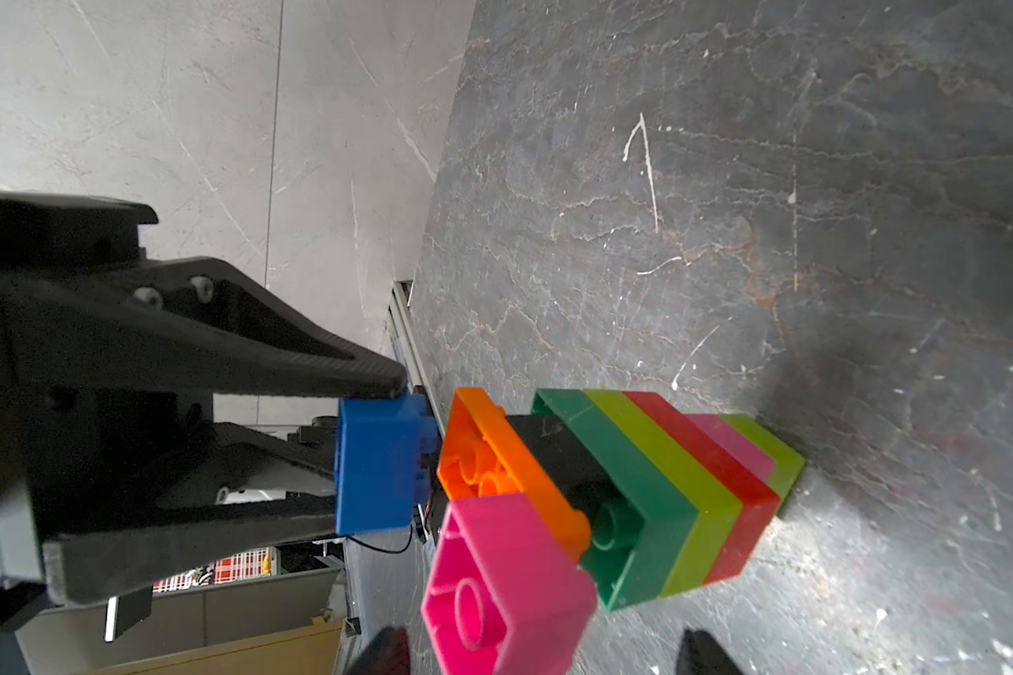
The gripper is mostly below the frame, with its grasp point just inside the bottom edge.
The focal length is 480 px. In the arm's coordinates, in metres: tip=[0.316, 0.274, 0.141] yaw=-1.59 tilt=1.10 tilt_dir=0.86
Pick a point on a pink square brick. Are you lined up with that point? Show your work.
Pink square brick: pixel (505, 616)
Spot straight below the gripper: (554, 650)
Error right in the picture ≈ 0.009 m, after correcting for the viewing angle (in raw pixels, the point is left of the landing spot)
Error up in the picture ≈ 0.010 m
Picture right, in the arm's axes = (cos(yaw), sin(yaw)) = (cos(-1.59), sin(-1.59)) = (-0.019, -1.000)
Picture up, in the arm's axes = (-sin(yaw), cos(yaw)) = (1.000, -0.019)
Move = error right · picture right + error up · picture up = 0.009 · (-0.019, -1.000) + 0.010 · (1.000, -0.019) = (0.010, -0.009) m
New position = tip + move = (0.316, 0.274) + (0.010, -0.009) = (0.326, 0.265) m
Length of the move = √(0.010² + (-0.009)²) = 0.013 m
Lined up (within 0.02 m)? 0.013 < 0.02, so yes
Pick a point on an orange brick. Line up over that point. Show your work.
Orange brick: pixel (505, 461)
Spot straight below the gripper: (554, 650)
Error right in the picture ≈ -0.026 m
Error up in the picture ≈ 0.035 m
Picture right, in the arm's axes = (cos(yaw), sin(yaw)) = (cos(-1.59), sin(-1.59)) = (-0.019, -1.000)
Picture up, in the arm's axes = (-sin(yaw), cos(yaw)) = (1.000, -0.019)
Move = error right · picture right + error up · picture up = -0.026 · (-0.019, -1.000) + 0.035 · (1.000, -0.019) = (0.035, 0.025) m
New position = tip + move = (0.316, 0.274) + (0.035, 0.025) = (0.351, 0.299) m
Length of the move = √(0.035² + 0.025²) = 0.043 m
Lined up before moving (within 0.02 m)? 0.043 ≥ 0.02, so no
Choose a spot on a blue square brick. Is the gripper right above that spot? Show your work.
Blue square brick: pixel (378, 468)
Spot straight below the gripper: (554, 650)
Error right in the picture ≈ -0.047 m
Error up in the picture ≈ 0.032 m
Picture right, in the arm's axes = (cos(yaw), sin(yaw)) = (cos(-1.59), sin(-1.59)) = (-0.019, -1.000)
Picture up, in the arm's axes = (-sin(yaw), cos(yaw)) = (1.000, -0.019)
Move = error right · picture right + error up · picture up = -0.047 · (-0.019, -1.000) + 0.032 · (1.000, -0.019) = (0.033, 0.046) m
New position = tip + move = (0.316, 0.274) + (0.033, 0.046) = (0.349, 0.320) m
Length of the move = √(0.033² + 0.046²) = 0.057 m
Lined up (within 0.02 m)? 0.057 ≥ 0.02, so no
